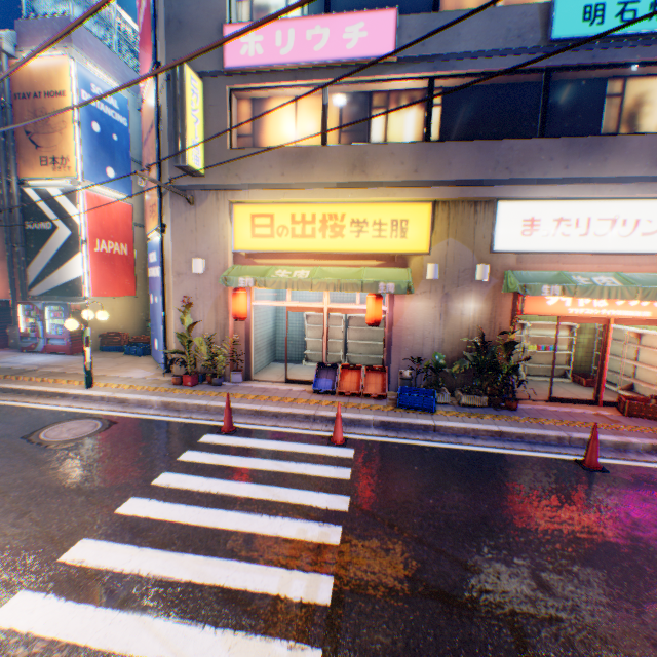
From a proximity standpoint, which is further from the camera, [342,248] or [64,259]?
[64,259]

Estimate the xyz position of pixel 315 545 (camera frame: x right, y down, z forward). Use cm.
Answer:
(-16, 272, 411)

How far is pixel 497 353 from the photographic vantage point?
8805mm

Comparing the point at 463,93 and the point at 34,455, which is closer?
the point at 34,455

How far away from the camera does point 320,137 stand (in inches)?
372

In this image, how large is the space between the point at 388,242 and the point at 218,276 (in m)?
5.06

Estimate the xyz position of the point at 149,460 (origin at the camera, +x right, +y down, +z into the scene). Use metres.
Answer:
(-3.25, 2.39, 5.96)

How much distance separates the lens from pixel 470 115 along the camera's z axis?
882 centimetres

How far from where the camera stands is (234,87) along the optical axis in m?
9.08

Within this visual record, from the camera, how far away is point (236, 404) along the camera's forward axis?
324 inches

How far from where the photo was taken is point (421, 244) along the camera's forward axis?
8.90 meters

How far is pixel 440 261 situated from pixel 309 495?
268 inches

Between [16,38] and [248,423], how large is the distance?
1764 cm

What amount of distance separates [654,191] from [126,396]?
14000 millimetres

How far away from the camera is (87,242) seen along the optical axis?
13.4 metres

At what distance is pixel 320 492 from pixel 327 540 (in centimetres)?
100

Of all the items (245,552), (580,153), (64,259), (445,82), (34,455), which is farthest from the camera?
(64,259)

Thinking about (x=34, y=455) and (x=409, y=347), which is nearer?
(x=34, y=455)

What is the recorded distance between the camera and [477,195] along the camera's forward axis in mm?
8422

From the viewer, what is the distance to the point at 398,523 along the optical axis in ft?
14.9

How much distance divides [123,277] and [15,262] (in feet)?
13.0

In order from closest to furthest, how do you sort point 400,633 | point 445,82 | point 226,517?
point 400,633
point 226,517
point 445,82

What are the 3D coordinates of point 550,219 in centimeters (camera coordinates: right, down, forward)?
(564, -277, 834)
